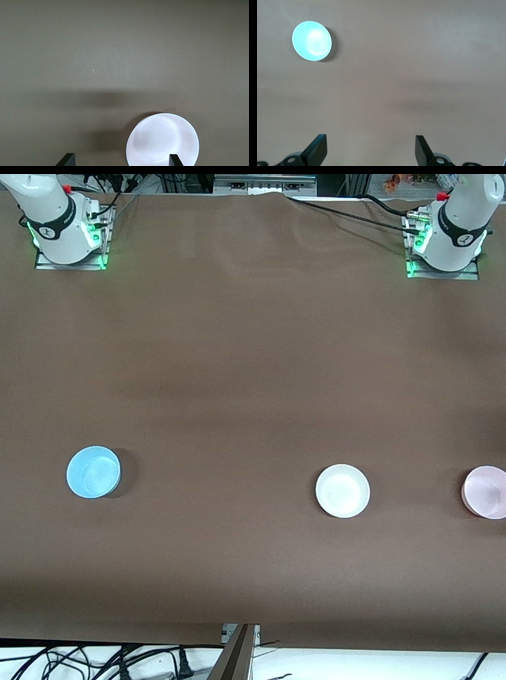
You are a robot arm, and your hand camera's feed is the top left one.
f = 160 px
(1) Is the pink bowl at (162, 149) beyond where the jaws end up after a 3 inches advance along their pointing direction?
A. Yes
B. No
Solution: A
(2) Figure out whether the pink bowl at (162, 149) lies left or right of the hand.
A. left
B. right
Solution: B
